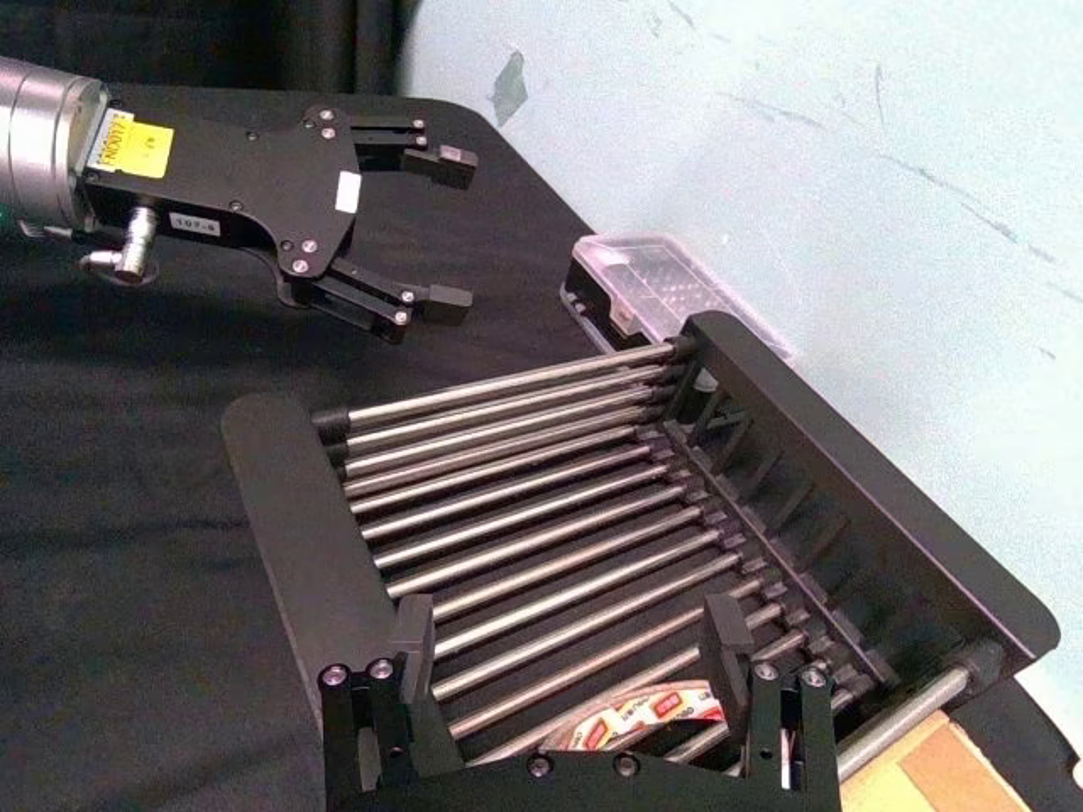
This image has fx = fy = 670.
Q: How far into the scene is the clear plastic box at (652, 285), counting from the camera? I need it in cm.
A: 46.7 cm
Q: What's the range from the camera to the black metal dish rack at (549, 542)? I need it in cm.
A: 33.1 cm
